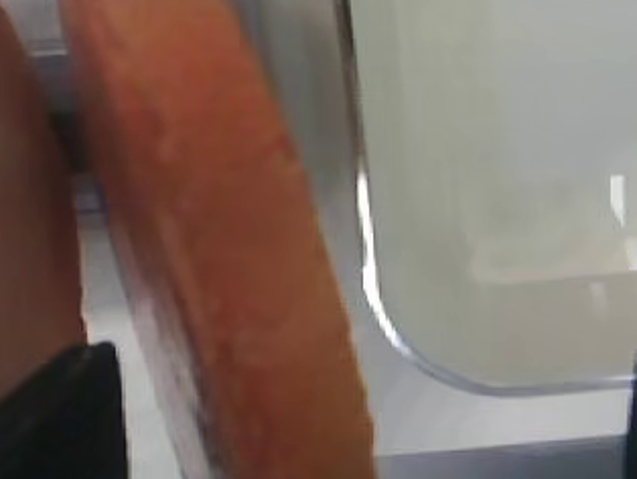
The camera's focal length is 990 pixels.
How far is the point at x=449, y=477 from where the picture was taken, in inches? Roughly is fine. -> 20 in
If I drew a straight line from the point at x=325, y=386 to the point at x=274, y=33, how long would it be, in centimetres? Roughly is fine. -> 9 cm
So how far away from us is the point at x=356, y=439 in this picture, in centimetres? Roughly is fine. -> 11 cm
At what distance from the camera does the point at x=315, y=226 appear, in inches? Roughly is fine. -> 4 in
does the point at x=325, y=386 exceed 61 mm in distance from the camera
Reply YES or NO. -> YES
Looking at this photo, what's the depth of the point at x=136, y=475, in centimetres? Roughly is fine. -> 24 cm
